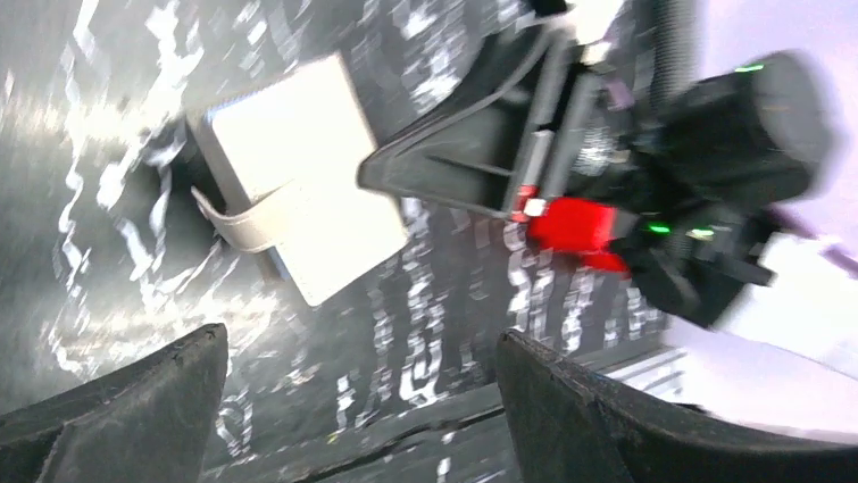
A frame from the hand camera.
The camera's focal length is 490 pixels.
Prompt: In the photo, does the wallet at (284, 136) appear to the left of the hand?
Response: yes

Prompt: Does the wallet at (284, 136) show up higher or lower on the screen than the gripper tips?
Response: higher

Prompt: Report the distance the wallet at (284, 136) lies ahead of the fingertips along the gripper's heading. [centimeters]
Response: 11 centimeters

